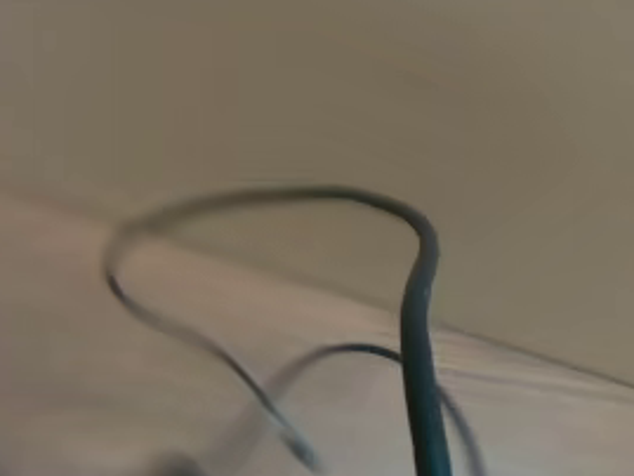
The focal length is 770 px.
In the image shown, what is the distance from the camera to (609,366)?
22.97 inches

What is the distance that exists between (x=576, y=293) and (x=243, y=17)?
0.936ft

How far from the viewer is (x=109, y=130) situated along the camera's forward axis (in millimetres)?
565

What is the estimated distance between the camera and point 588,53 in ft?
1.250

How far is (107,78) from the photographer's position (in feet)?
1.725

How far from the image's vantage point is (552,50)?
388 millimetres

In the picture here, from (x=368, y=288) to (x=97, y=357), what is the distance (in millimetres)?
201

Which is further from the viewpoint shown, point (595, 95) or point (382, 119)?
point (382, 119)

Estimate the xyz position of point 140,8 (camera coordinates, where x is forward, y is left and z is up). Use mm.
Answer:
(470, 96, 128)

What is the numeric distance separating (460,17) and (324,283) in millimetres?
277

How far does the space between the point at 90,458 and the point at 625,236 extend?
378 mm

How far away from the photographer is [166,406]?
21.79 inches

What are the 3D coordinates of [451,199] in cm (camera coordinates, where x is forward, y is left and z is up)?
(49.9, -8.9, 2.6)

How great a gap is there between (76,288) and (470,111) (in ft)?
1.061

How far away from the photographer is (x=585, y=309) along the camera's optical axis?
53.8 centimetres

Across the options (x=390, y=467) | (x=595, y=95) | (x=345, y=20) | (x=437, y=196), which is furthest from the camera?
(x=390, y=467)

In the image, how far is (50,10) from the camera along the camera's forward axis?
19.61 inches

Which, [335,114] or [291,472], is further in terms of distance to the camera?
[291,472]

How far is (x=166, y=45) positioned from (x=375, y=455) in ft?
0.996

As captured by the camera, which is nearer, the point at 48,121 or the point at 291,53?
the point at 291,53

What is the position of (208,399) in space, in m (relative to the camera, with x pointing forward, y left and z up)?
(0.559, 0.074, -0.115)

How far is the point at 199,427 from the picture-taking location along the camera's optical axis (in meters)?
0.547

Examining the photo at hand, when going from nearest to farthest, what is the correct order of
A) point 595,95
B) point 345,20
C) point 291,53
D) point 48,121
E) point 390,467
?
point 595,95 < point 345,20 < point 291,53 < point 390,467 < point 48,121
